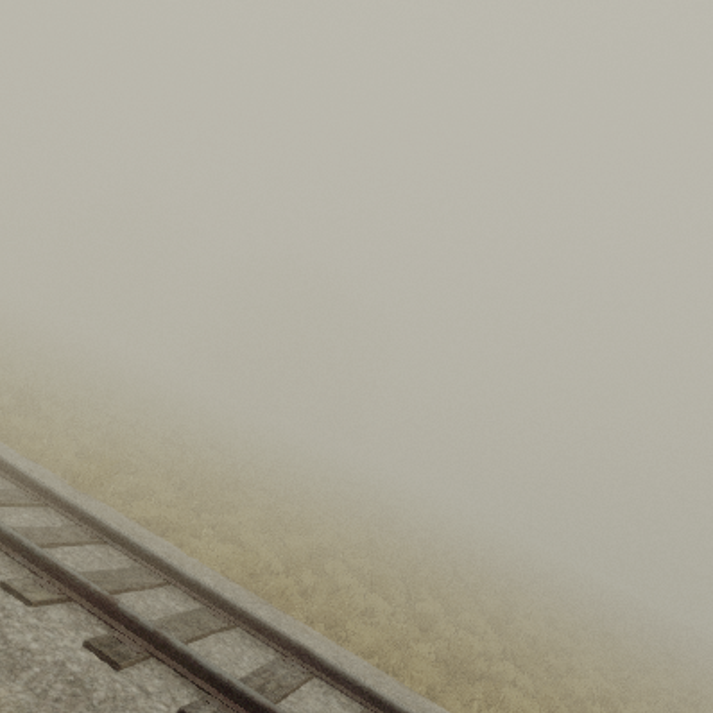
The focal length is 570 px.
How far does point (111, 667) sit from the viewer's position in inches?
199

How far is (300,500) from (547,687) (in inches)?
431

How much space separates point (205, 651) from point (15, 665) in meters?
1.78

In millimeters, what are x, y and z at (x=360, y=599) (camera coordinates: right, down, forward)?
(149, 4792, 11190)

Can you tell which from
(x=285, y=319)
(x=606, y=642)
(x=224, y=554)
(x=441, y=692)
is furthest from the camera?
(x=285, y=319)

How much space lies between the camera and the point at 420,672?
8713mm

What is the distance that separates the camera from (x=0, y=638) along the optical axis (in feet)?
16.3

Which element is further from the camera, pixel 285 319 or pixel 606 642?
pixel 285 319

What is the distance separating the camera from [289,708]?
556 cm

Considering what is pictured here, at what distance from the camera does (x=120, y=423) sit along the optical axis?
17.8 metres

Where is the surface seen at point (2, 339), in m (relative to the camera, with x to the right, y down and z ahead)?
(-14.54, -0.63, 25.74)

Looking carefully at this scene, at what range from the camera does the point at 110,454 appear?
46.4ft

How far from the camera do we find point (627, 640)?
2261 cm

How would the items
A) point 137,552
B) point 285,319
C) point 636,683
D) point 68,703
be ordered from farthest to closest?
1. point 285,319
2. point 636,683
3. point 137,552
4. point 68,703

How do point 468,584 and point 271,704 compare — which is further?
point 468,584

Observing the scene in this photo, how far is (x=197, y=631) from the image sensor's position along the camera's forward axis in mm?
6242

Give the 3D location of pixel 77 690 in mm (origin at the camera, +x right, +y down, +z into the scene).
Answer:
(-2138, 2623, 4682)

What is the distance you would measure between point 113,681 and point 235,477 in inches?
531

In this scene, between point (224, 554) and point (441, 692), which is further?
point (224, 554)
